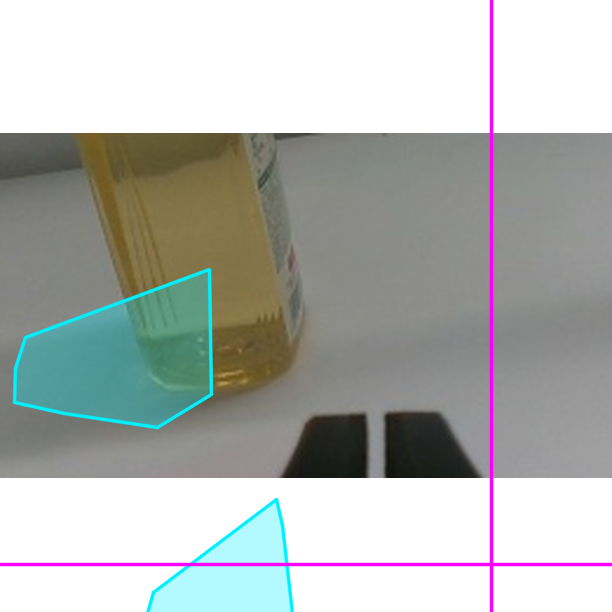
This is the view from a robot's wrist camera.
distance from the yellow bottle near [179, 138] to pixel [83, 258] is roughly eighteen centimetres
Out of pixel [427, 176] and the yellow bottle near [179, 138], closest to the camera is the yellow bottle near [179, 138].
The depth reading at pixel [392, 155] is fifty-four centimetres.
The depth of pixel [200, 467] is thirty-seven centimetres.
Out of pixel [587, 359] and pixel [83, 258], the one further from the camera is pixel [83, 258].
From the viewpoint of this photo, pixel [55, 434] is thirty-nine centimetres away.
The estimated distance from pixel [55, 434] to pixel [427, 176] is twenty-two centimetres.
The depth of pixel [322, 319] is forty-three centimetres.
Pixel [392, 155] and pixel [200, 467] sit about twenty-three centimetres from each other.
